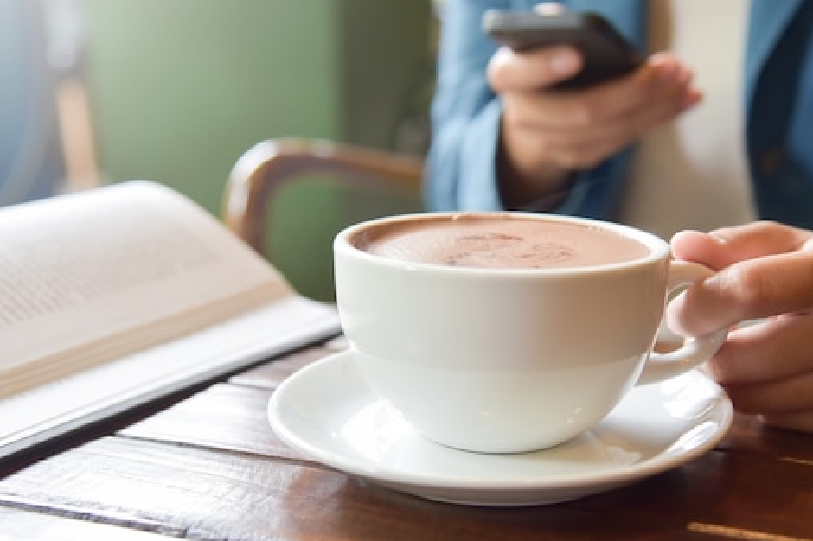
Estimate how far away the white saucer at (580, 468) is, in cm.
43.4
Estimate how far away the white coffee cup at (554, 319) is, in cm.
40.5
